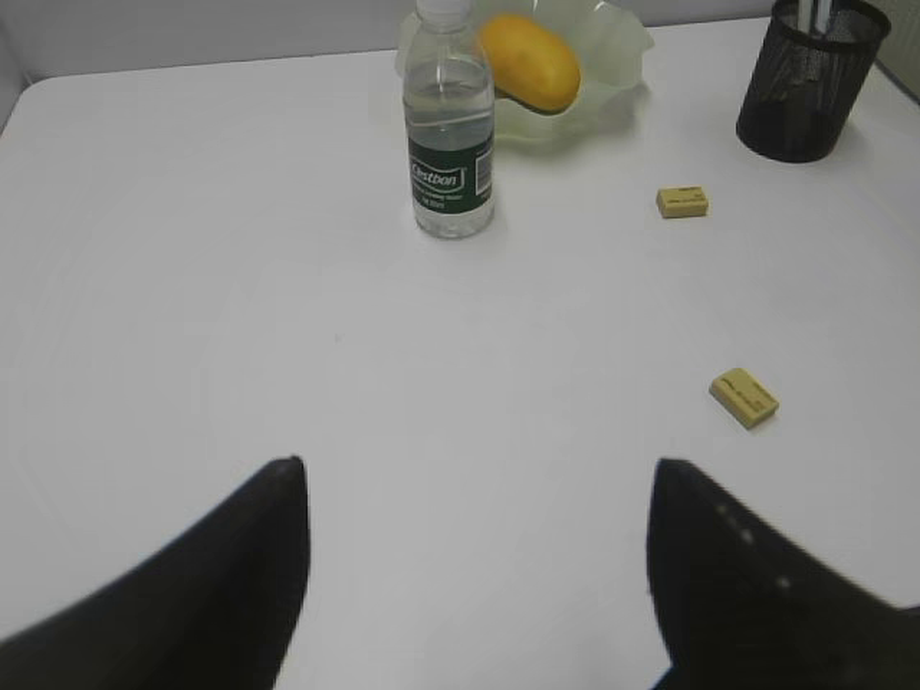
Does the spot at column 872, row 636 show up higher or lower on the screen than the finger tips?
In the photo, the spot at column 872, row 636 appears lower than the finger tips.
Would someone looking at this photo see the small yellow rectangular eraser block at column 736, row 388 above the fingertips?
Yes.
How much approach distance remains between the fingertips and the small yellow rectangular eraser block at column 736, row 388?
Roughly 26.6 cm ahead of the tips.
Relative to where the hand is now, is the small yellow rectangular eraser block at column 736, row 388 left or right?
The small yellow rectangular eraser block at column 736, row 388? right.
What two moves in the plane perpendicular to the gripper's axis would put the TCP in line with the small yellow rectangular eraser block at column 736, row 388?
You'd move 15.5 cm to the right and 11.2 cm down.
